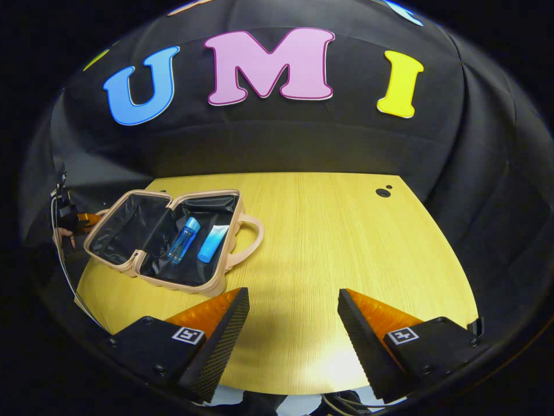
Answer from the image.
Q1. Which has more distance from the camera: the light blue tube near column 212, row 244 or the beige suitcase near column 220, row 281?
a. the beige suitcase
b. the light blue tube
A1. b. the light blue tube

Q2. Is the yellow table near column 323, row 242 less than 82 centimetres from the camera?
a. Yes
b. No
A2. a. Yes

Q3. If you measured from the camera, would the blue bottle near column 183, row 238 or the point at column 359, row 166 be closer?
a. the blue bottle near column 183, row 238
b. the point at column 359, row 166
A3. a. the blue bottle near column 183, row 238

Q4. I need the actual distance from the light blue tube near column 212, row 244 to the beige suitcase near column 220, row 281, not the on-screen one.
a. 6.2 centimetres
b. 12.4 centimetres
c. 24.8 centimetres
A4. b. 12.4 centimetres

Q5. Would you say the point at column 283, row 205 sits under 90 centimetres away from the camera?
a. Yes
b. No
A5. a. Yes

